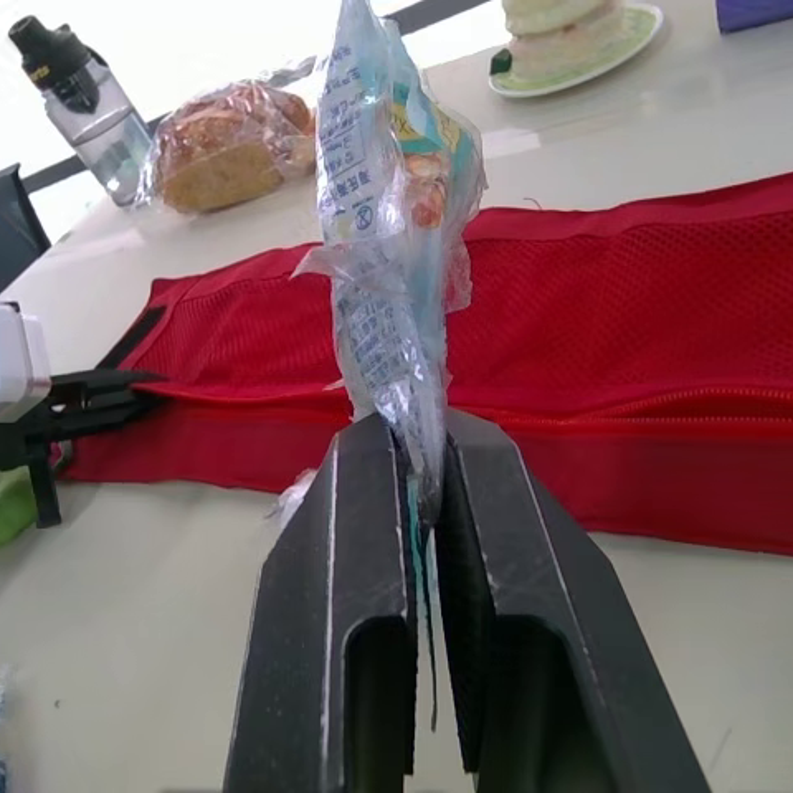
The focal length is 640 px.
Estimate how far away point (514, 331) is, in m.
0.273
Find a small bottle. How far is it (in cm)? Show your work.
Pixel: (91, 111)
Edge pixels: (56, 124), (118, 84)
Size in the image = √((118 - 56)² + (124 - 84)²) = 74 px
Actual size ≈ 8.1 cm
Depth = focal length · actual size / size in the image = 640 · 8.1 / 74 = 70.1 cm
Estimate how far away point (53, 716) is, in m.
0.263
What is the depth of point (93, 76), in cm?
66.7
